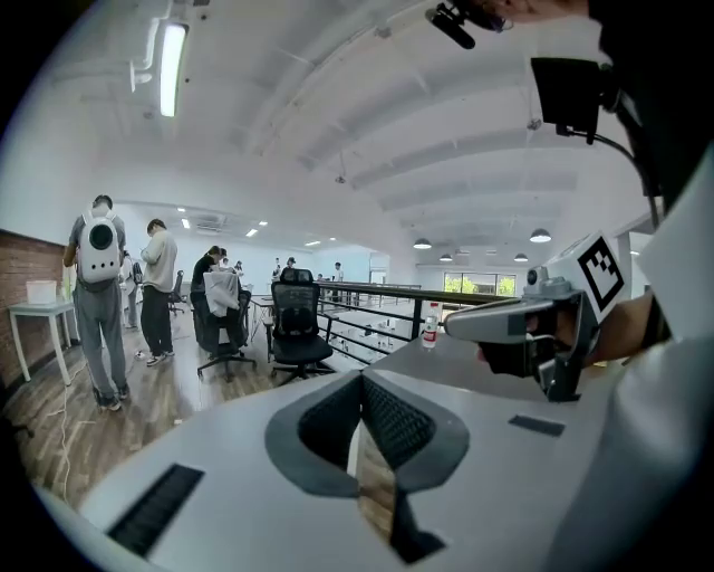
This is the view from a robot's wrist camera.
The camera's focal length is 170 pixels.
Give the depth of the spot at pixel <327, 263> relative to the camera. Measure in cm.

579.2 cm.

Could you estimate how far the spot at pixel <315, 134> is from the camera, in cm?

238.3 cm.

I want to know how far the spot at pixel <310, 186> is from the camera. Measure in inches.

139.3 in.

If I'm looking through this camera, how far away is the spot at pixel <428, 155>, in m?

2.888 m.

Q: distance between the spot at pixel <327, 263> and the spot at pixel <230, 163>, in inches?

159.7 in.

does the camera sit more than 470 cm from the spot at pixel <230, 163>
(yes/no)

No.

